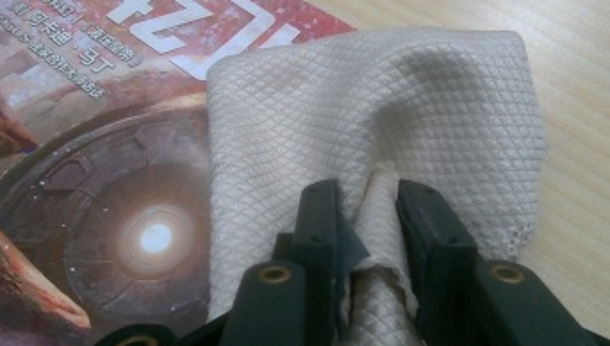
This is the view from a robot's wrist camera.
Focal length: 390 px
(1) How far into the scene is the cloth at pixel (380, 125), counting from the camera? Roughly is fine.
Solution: 4 inches
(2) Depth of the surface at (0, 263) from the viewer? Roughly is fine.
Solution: 4 inches
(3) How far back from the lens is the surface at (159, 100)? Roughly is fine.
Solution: 5 inches
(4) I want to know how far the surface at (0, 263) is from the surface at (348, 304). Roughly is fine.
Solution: 4 inches
